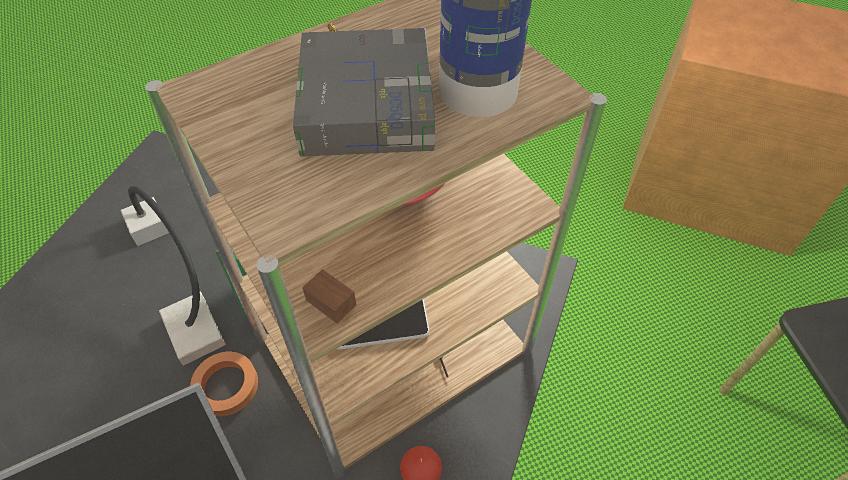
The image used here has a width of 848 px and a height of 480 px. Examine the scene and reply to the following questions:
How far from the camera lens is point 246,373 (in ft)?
3.636

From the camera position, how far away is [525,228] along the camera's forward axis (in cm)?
82.4

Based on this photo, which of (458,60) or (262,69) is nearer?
(458,60)

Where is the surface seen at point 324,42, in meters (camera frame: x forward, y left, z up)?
(0.677, 0.108, 0.215)

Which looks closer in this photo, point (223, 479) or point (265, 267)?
point (265, 267)

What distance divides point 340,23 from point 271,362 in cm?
64.7

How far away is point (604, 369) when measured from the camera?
6.778 ft

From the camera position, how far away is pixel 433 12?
0.787m

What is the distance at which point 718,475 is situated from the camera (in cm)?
185.7

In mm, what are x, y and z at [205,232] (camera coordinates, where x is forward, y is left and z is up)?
(1333, 469, 16)

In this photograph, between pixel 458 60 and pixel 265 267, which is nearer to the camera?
pixel 265 267

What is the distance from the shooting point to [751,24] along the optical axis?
2023mm

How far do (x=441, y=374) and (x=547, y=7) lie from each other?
2.764m

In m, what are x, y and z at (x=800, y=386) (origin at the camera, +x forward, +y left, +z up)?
(2.029, -1.230, -0.479)

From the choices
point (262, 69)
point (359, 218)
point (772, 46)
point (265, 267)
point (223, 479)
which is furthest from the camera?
point (772, 46)

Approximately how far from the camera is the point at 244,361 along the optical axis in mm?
1122

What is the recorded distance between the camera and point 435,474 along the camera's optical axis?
0.977 metres

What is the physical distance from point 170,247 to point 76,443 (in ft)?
1.659

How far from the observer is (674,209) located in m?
2.386

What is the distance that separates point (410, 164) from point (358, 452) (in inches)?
23.70

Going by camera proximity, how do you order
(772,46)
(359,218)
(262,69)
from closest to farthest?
(359,218) < (262,69) < (772,46)

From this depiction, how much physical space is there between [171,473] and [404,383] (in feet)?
1.309

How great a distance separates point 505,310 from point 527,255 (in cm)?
34.2
